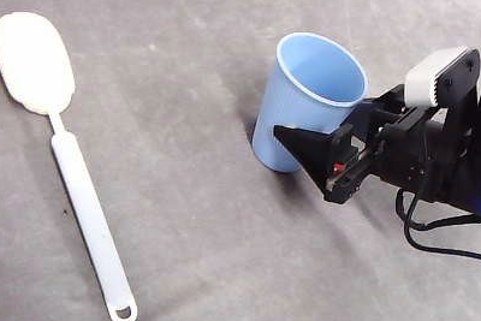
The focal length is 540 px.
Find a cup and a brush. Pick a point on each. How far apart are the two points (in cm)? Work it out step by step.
Cup: at (306, 100), depth ~ 43.2 cm
Brush: at (69, 165), depth ~ 42.4 cm
Difference across the image ~ 19.1 cm
Depth difference = 43.2 - 42.4 = 0.8 cm
Total distance = sqrt(difference across the image**2 + depth difference**2) = sqrt(19.1**2 + 0.8**2) = 19.1 cm
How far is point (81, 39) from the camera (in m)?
0.53
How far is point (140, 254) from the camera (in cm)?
43.0
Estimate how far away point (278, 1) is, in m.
0.68
